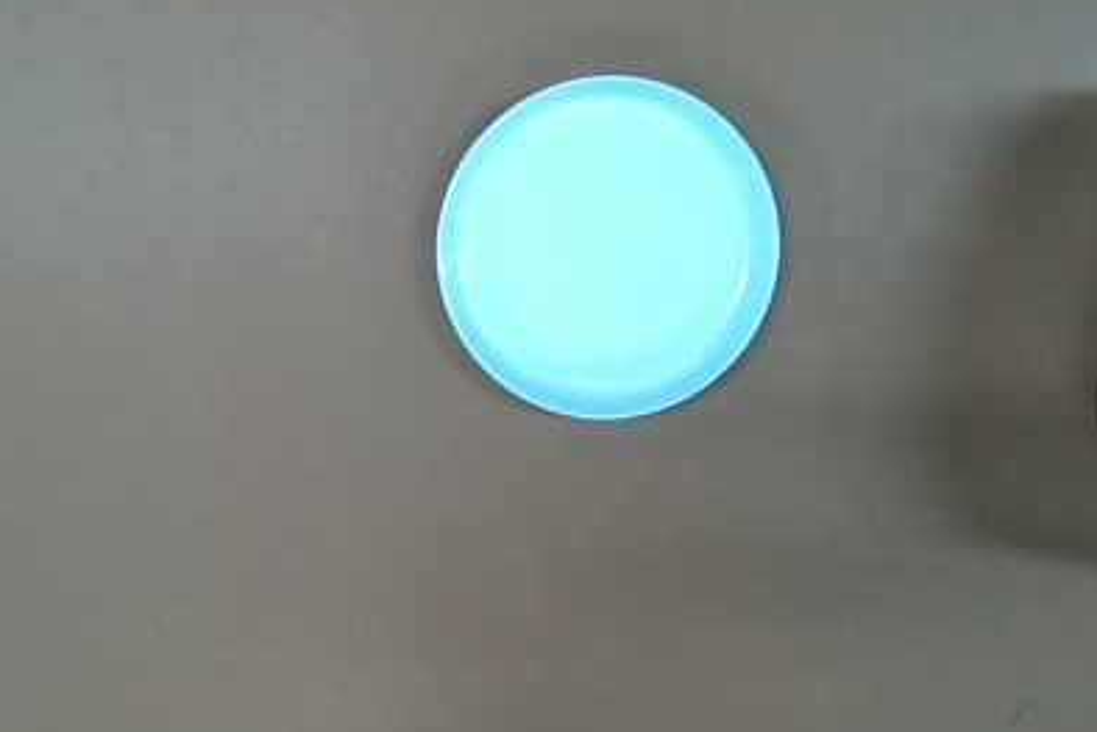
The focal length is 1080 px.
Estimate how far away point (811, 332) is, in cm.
60.9
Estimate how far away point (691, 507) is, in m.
0.629
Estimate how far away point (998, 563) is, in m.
0.624
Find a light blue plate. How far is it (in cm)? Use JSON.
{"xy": [608, 226], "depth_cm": 59.9}
